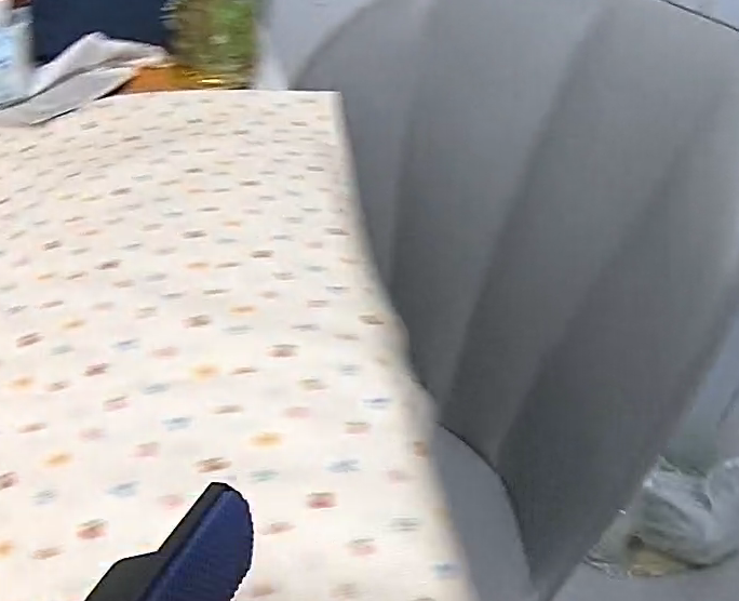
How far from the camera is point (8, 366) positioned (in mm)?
284

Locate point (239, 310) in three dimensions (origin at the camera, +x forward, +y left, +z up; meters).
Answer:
(0.334, 0.067, -0.005)

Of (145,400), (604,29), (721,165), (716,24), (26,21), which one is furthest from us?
(26,21)

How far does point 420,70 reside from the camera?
62.0 cm

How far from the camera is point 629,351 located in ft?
1.530

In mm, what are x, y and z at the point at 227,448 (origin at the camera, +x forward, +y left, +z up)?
(263, 59, -59)

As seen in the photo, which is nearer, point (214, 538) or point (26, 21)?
point (214, 538)

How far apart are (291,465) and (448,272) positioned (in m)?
0.414

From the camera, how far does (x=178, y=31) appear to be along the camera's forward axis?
58.8cm

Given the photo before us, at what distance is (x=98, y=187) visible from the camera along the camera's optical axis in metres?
0.426

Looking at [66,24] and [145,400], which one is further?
[66,24]

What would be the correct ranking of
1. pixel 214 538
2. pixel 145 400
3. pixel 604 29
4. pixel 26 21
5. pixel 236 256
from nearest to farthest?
pixel 214 538 < pixel 145 400 < pixel 236 256 < pixel 604 29 < pixel 26 21

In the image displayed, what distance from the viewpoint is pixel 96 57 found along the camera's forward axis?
0.604 m

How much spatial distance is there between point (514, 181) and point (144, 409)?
0.421 metres

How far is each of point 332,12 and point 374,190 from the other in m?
0.488

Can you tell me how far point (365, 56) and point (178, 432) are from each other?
1.522 feet

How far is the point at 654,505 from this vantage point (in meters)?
0.939

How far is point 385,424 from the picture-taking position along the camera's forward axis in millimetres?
283

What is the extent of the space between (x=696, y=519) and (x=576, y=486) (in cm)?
54.0

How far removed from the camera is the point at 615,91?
0.512 m

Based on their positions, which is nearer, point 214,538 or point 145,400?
point 214,538

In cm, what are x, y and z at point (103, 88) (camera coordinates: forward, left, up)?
(57.4, 26.0, 19.6)

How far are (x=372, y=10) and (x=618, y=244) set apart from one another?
13.51 inches
